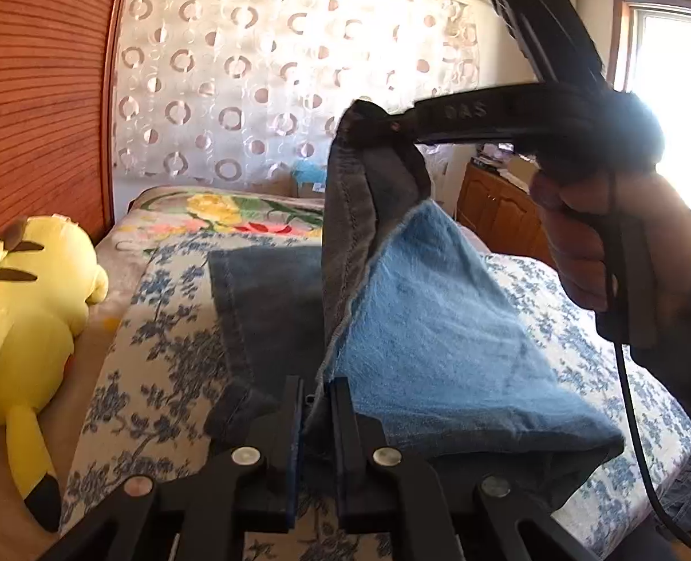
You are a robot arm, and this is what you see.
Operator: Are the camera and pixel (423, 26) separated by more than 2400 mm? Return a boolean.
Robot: false
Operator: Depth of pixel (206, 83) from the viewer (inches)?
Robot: about 65.8 in
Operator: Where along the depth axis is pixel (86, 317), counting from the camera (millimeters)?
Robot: about 496 mm
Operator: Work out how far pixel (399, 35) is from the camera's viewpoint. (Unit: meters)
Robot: about 1.750 m
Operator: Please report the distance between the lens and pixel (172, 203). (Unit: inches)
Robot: about 46.1 in
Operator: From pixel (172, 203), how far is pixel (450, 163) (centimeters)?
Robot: about 181.3 cm
